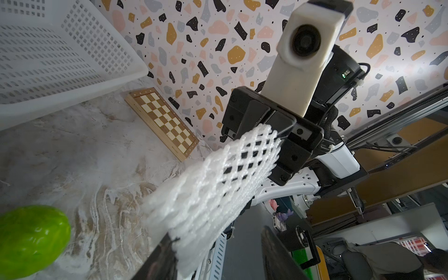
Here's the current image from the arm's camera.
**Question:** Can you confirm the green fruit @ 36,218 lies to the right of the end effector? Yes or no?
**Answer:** No.

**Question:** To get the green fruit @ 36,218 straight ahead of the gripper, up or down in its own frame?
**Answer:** Down.

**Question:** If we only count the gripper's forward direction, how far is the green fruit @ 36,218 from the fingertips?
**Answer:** 63 mm.

